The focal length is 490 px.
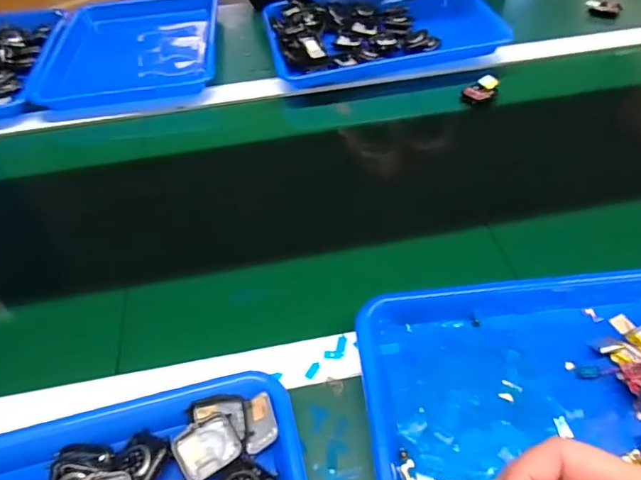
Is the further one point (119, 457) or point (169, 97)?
point (169, 97)

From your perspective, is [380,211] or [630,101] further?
[630,101]

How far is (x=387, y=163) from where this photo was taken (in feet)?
3.41

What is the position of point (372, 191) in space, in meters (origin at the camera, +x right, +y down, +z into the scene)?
(0.115, -0.106, 1.066)

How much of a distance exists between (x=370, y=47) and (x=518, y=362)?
0.49m

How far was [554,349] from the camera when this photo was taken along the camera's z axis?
0.39 metres

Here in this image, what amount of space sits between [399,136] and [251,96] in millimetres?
416

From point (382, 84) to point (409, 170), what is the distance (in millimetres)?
371

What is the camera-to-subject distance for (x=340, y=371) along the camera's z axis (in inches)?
15.55

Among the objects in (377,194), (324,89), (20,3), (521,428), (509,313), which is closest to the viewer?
(521,428)

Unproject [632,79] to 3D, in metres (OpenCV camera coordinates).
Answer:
(0.678, -0.347, 1.047)

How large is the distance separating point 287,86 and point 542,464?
1.876 feet

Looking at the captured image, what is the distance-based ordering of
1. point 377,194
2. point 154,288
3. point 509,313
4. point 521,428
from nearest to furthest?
1. point 521,428
2. point 509,313
3. point 154,288
4. point 377,194

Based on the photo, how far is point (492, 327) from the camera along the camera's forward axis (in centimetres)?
40.9

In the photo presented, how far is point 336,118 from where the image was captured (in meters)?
0.68

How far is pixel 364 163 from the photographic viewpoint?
3.452ft

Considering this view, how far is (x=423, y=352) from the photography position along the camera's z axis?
0.40 metres

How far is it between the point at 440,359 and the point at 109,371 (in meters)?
0.66

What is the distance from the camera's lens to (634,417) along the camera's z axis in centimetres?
35.2

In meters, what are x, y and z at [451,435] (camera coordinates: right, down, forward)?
(0.097, 0.143, 0.350)

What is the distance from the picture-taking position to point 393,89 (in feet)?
2.26

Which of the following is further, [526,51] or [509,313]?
[526,51]

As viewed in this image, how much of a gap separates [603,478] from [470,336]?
7.81 inches
